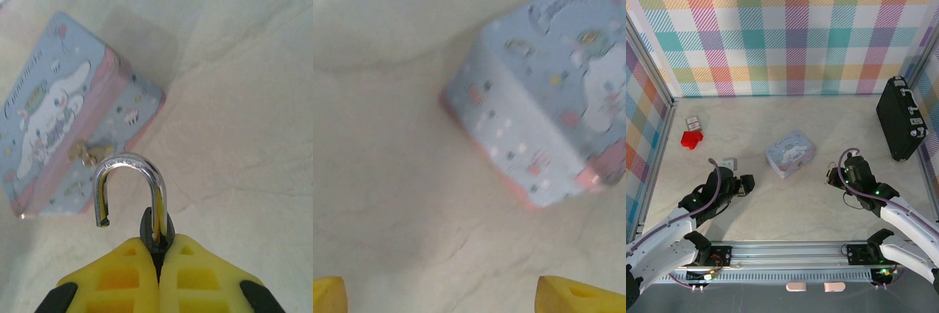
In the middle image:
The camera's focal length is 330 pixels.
| the blue tin @ (560, 103) left-right relation to gripper | Right |
| wrist image vertical delta from the gripper's centerline to the blue tin @ (560, 103) | Up: 2.0 centimetres |
| the blue tin @ (560, 103) camera depth | 20.6 centimetres |
